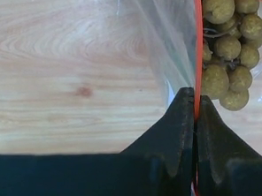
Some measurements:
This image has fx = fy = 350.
Operator: How much is the distance from the wood table at 5,19 to the surface at 19,135? Answer in a sentence.
Robot: The distance of the wood table at 5,19 from the surface at 19,135 is about 13.3cm.
Operator: Checking: how far is the surface at 120,44 from the surface at 25,109? Answer in a sentence.
Robot: The distance from the surface at 120,44 to the surface at 25,109 is 12.9cm.
Operator: Estimate depth: the wood table at 5,19. Answer in a sentence.
Robot: The picture puts the wood table at 5,19 at a depth of 36.7cm.
Operator: Is the surface at 120,44 nearer the camera than the surface at 241,35, or is it the reverse? Answer in a sentence.
Robot: Comparing how far the surface at 120,44 and the surface at 241,35 are from the camera, the nearer is the surface at 241,35.
Operator: What's the camera depth reading for the surface at 21,9? Answer in a sentence.
Robot: Along the camera's viewing axis, the surface at 21,9 is 36.2cm out.
